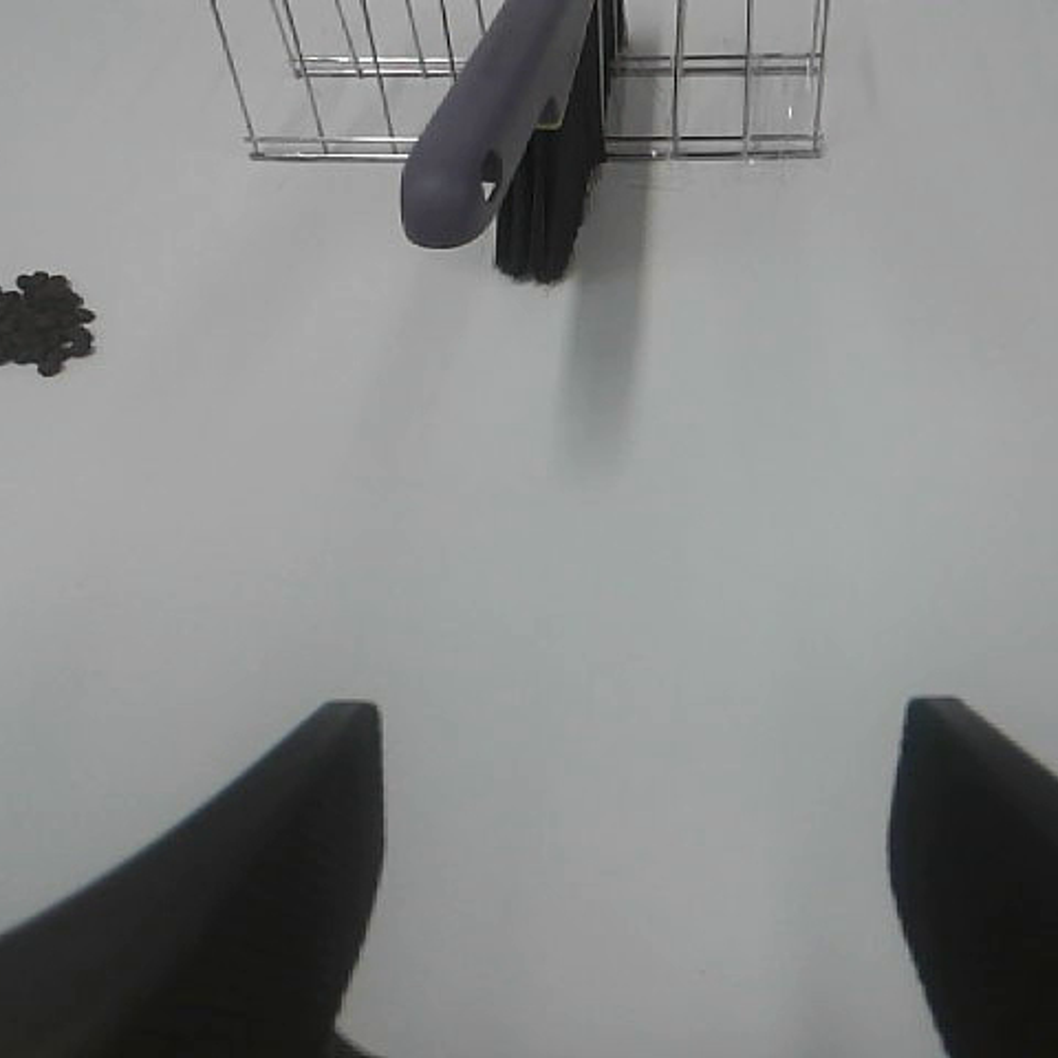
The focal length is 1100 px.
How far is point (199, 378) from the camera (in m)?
0.486
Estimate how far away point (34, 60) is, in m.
0.651
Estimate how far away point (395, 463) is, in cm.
45.2
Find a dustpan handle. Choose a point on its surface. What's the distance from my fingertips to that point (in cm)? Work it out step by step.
Where the fingertips would meet: pixel (637, 777), depth ≈ 12.0 cm
Dustpan handle: pixel (510, 89), depth ≈ 37.3 cm
Ahead = object depth - fingertip depth = 37.3 - 12.0 = 25.3 cm
Right of the fingertips ≈ -4.2 cm
Down from the fingertips ≈ -16.7 cm
Total distance = sqrt(ahead^2 + right^2 + down^2) = sqrt(25.3^2 + (-4.2)^2 + (-16.7)^2) = 30.6 cm
